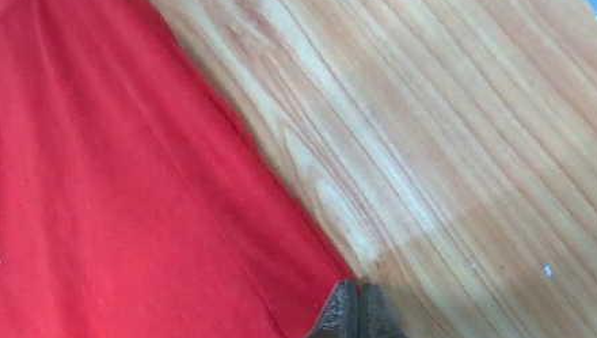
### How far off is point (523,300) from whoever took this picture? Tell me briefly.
The distance between the lens and point (523,300) is 4.9 inches.

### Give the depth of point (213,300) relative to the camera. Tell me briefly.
The distance between the lens and point (213,300) is 6.7 inches.

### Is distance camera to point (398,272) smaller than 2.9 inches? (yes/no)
No

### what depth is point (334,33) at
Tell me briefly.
The estimated depth of point (334,33) from the camera is 5.4 inches.

